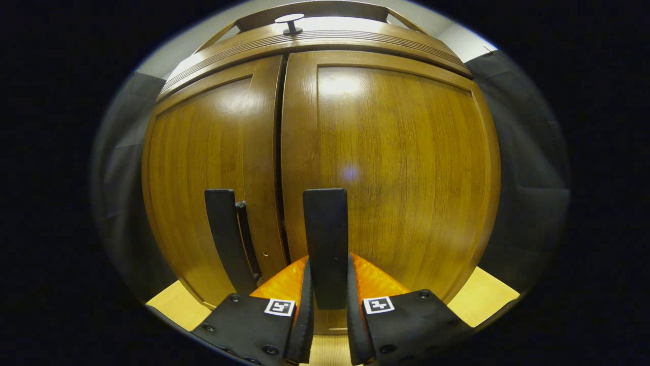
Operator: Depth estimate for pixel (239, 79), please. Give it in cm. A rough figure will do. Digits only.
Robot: 14
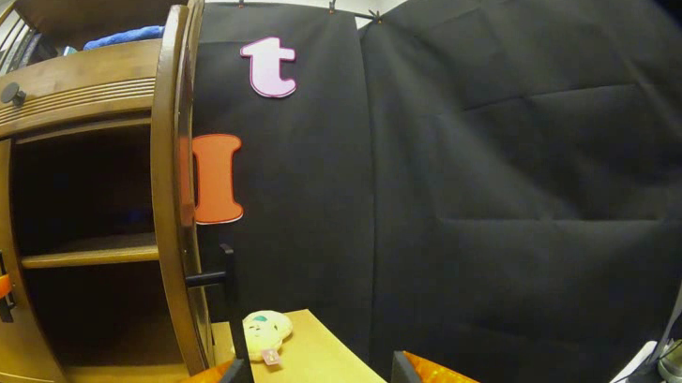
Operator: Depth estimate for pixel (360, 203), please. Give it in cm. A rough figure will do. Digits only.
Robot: 120
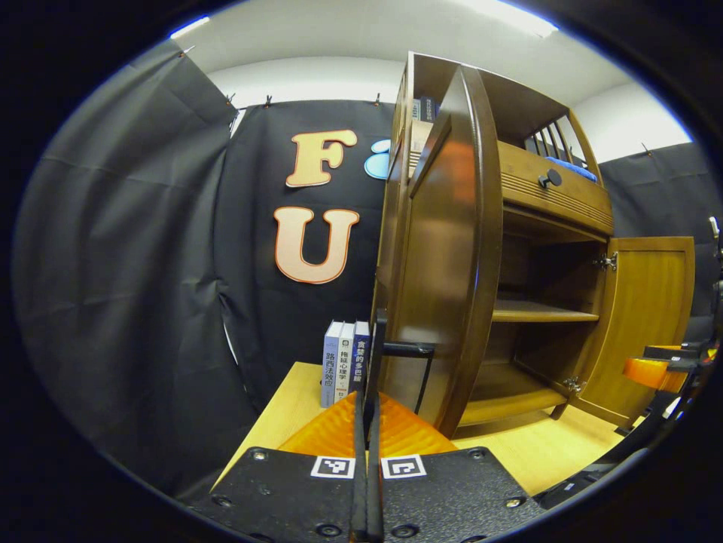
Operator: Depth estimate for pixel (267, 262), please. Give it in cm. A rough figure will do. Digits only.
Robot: 92
